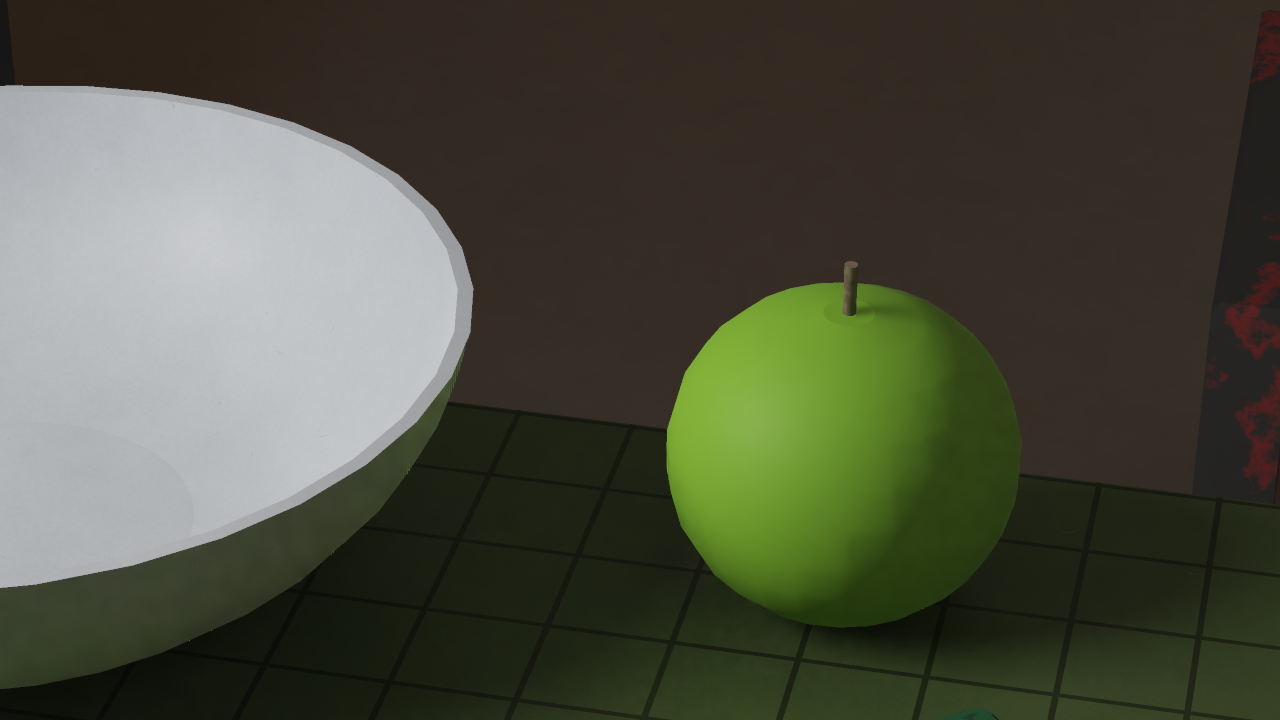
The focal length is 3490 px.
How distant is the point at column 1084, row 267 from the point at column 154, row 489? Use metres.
Estimated: 1.76m.
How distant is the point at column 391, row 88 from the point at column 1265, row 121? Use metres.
Estimated: 0.89m.
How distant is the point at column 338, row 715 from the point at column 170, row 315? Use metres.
Estimated: 0.13m.
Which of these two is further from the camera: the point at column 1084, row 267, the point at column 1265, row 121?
That's the point at column 1084, row 267.
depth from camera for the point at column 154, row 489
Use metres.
Around 0.69m.
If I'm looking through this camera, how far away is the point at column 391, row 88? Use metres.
That's 2.63m.
